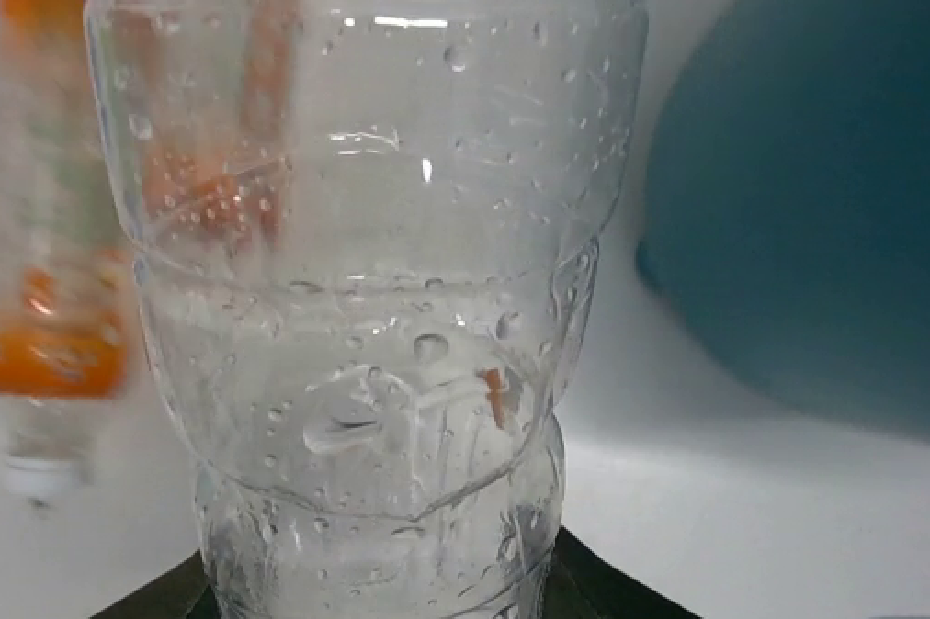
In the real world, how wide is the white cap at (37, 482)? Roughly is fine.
1 inch
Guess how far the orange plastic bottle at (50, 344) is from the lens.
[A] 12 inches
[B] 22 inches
[A] 12 inches
